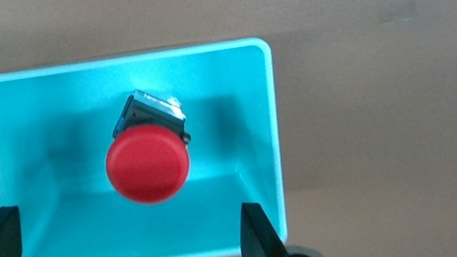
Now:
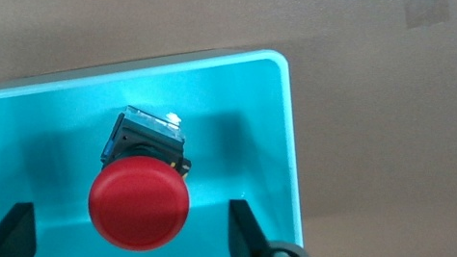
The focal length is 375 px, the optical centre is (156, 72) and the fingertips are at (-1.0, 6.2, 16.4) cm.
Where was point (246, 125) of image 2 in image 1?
[238, 108]
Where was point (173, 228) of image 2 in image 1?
[175, 186]
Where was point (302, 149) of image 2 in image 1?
[284, 129]
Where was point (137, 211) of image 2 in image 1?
[147, 168]
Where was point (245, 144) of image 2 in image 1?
[238, 125]
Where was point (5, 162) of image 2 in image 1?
[30, 137]
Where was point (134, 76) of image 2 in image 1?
[141, 60]
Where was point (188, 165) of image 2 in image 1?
[188, 138]
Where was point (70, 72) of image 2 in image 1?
[86, 59]
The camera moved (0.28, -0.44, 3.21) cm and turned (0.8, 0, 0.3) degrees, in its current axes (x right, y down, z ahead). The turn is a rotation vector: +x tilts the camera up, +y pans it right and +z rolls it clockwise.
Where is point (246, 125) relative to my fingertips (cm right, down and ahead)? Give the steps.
In image 1: (238, 108)
Lens distortion: small, but the parallax is too slight for a reliable depth
Estimated depth: about 20.7 cm
Right of the camera = (x - centre x) * depth / focal length = (246 - 156) * 20.7 / 375 = 5.0 cm
Down from the camera = (y - centre y) * depth / focal length = (125 - 72) * 20.7 / 375 = 2.9 cm
From the fingertips = (right, down, depth) - fingertips = (5.0, 2.9, 20.7) - (-1.0, 6.2, 16.4) = (6.0, -3.3, 4.3) cm
Between the fingers? no
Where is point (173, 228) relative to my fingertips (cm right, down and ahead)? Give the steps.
In image 1: (175, 186)
Lens distortion: small
With the camera's turn undone = (175, 186) rotated by (-0.8, 0, -0.3) degrees = (176, 192)
Disparity in y = 192 - 228 = -36 px
Pixels from centre = 192 - 72 = 120 px
Depth = (focal length * move down - pixels from centre * move ahead) / disparity = (375 * (-0.44) - 120 * 3.21) / (-36) = (-165 - 385.2) / (-36) = -550.2 / (-36) = 15.3 cm
Right of the camera = (x - centre x) * depth / focal length = (173 - 156) * 15.3 / 375 = 0.7 cm
Down from the camera = (y - centre y) * depth / focal length = (228 - 72) * 15.3 / 375 = 6.4 cm
From the fingertips = (right, down, depth) - fingertips = (0.7, 6.4, 15.3) - (-1.0, 6.2, 16.4) = (1.7, 0.2, -1.1) cm
Between the fingers? yes
